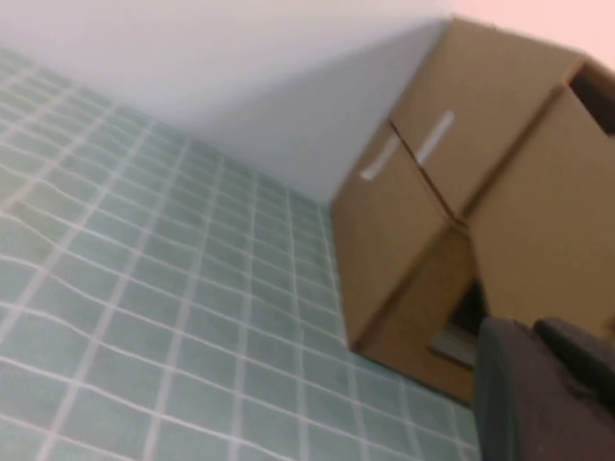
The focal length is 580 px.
Input: The pale wall located at <240, 86> or the box located at <452, 182>: which one is nearer the camera?
Output: the box
Input: Point <95, 133> or point <277, 402>: which one is nearer the camera?
Output: point <277, 402>
Input: Point <611, 36> or point <169, 323>: which one is nearer the camera?
Output: point <169, 323>
Input: Point <571, 257> or point <299, 123>: which one is nearer the camera?
Output: point <571, 257>
Input: Distance of point <124, 192> from camera < 85 cm? Write 1 for yes and 0 for no.
Output: 1
Input: Distance between the box located at <452, 182> and point <611, 36> please
Output: about 33 cm
